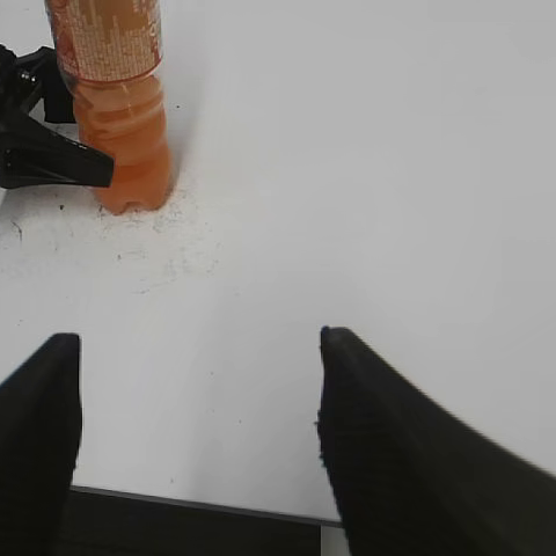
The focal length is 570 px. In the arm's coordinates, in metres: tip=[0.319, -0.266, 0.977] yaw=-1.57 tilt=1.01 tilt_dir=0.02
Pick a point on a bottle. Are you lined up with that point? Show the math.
Bottle: at (124, 126)
Going straight down, the gripper lands at: (212, 524)
Error right in the image ≈ -0.044 m
Error up in the image ≈ 0.193 m
Image right, in the arm's axes = (cos(yaw), sin(yaw)) = (cos(-1.57), sin(-1.57)) = (0.001, -1.000)
Image up, in the arm's axes = (-sin(yaw), cos(yaw)) = (1.000, 0.001)
Move = error right · image right + error up · image up = -0.044 · (0.001, -1.000) + 0.193 · (1.000, 0.001) = (0.193, 0.044) m
Target = tip + move = (0.319, -0.266) + (0.193, 0.044) = (0.512, -0.222) m
Distance to move = √(0.193² + 0.044²) = 0.198 m
Lined up (within 0.02 m)? 0.198 ≥ 0.02, so no
